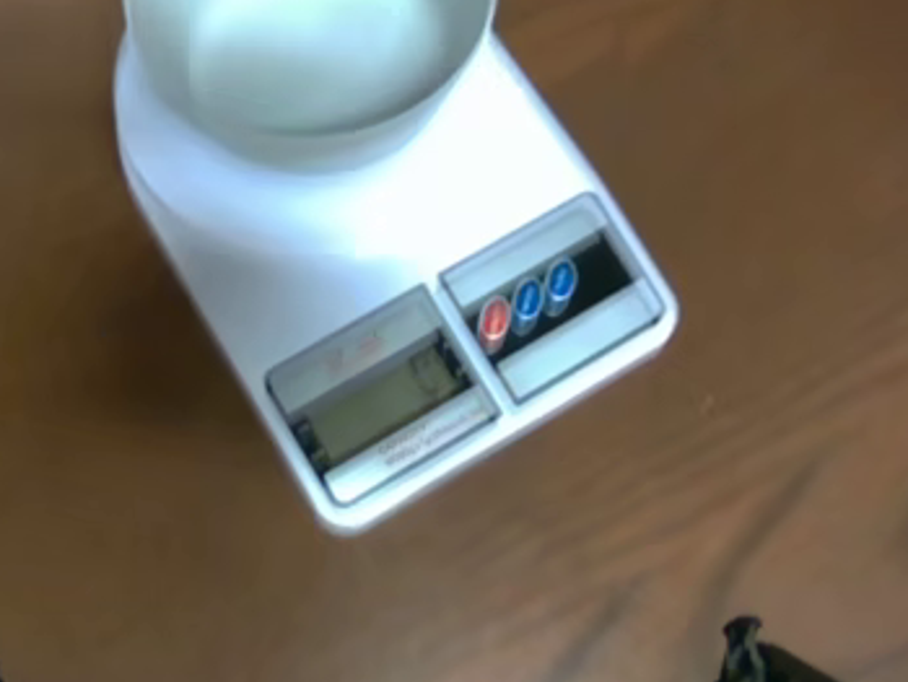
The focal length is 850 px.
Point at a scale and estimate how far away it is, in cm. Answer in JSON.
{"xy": [426, 286], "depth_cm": 30.7}
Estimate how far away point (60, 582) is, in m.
0.30
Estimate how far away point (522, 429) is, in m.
0.31
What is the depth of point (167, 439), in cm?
31.5
